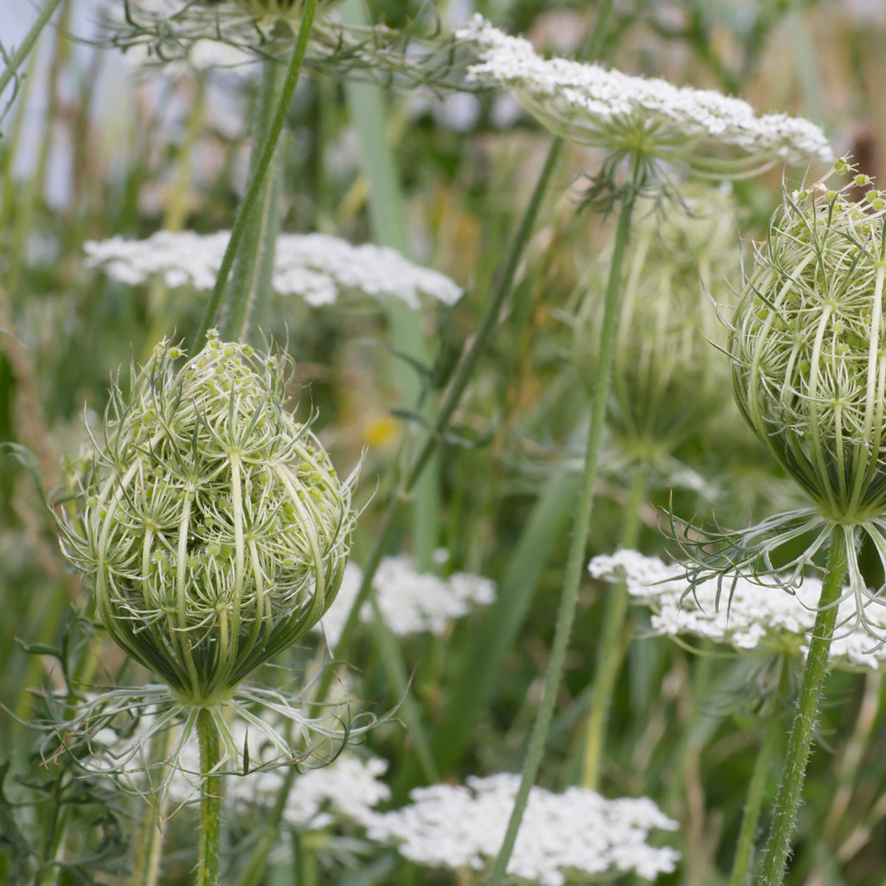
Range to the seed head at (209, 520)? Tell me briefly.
231 millimetres.

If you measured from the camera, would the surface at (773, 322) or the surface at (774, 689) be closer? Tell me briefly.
The surface at (773, 322), by the look of it.

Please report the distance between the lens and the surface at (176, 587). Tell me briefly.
It's 226 millimetres away.

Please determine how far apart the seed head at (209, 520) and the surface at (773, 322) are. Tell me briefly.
Somewhere around 91 millimetres.

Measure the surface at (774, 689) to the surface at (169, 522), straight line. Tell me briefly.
Approximately 115 millimetres.

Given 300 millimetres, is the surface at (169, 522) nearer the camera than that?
Yes.

